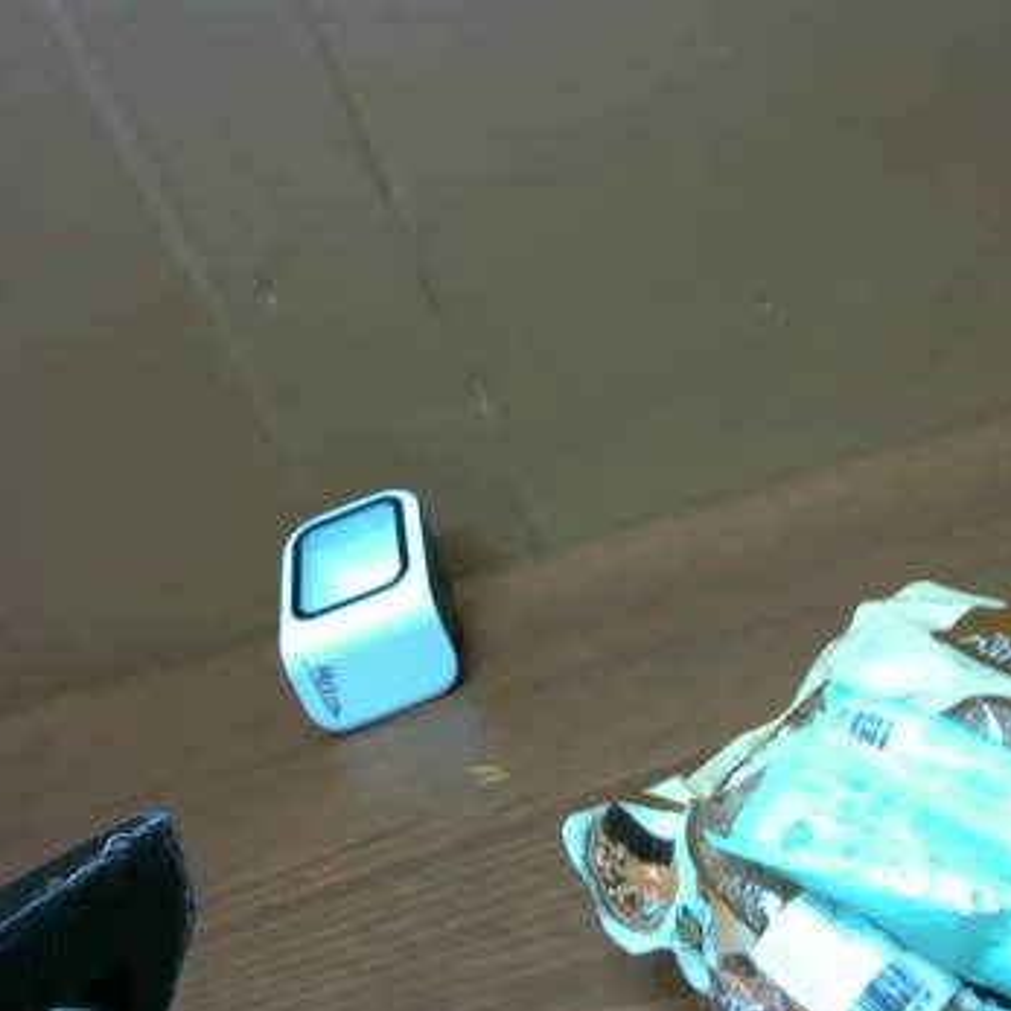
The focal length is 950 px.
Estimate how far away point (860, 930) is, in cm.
27.3
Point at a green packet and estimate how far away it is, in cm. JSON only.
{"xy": [951, 831], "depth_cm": 27.5}
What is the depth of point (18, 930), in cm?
7.1
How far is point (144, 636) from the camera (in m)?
0.717
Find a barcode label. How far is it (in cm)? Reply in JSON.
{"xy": [893, 1000], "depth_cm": 25.8}
